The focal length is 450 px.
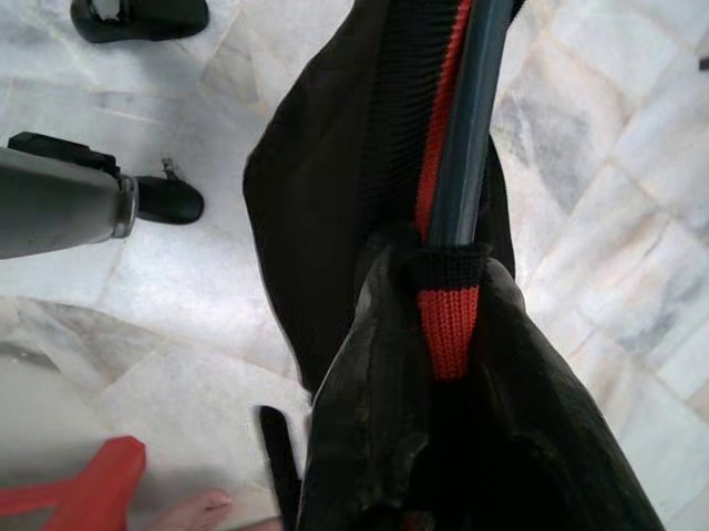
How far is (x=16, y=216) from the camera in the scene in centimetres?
26.3

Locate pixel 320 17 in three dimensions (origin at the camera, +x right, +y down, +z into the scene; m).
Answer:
(-0.054, -0.367, 0.664)

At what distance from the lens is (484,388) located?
0.059m

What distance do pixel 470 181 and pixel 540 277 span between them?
2.617 feet

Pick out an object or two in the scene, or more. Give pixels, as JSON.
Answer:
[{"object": "grey-blue hanger bar", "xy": [471, 123]}]

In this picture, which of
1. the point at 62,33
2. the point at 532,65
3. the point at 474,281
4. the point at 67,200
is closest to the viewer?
the point at 474,281

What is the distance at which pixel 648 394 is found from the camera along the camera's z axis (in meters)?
0.872

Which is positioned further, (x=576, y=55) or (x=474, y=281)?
(x=576, y=55)

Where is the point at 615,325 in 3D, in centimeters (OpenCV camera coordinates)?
(49.3, 12.5, 84.0)

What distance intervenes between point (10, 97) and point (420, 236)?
75.7cm

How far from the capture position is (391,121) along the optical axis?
0.084 metres

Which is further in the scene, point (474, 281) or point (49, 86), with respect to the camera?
point (49, 86)

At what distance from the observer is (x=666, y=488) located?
0.908 metres

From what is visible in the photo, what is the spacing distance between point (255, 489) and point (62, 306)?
0.436 meters

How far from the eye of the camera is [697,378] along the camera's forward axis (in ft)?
2.897

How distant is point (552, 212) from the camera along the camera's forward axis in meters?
0.787

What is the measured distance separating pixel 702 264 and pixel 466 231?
1.017 metres

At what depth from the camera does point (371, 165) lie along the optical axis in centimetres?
9.1
